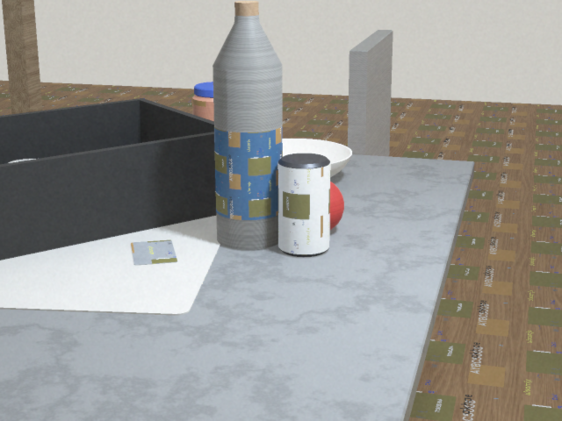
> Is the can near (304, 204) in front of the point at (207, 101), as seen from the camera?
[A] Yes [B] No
[A] Yes
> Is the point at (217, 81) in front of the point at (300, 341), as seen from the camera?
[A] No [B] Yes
[A] No
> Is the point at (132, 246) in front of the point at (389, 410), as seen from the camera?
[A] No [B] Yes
[A] No
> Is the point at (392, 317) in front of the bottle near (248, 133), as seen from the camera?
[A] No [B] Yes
[B] Yes
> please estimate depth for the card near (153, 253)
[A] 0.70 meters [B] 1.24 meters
[B] 1.24 meters
